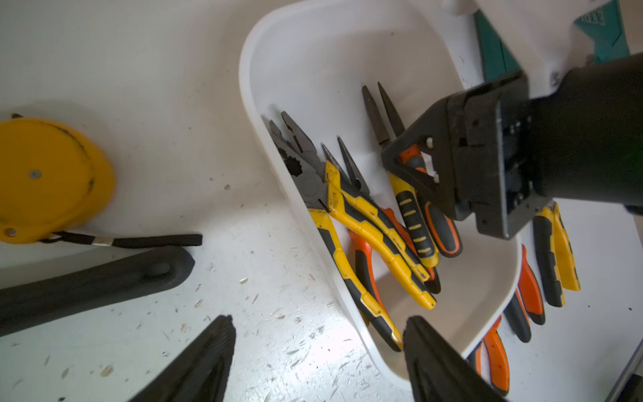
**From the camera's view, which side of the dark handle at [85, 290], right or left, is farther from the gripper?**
Left.

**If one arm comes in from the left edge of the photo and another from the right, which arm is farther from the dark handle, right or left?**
Right.

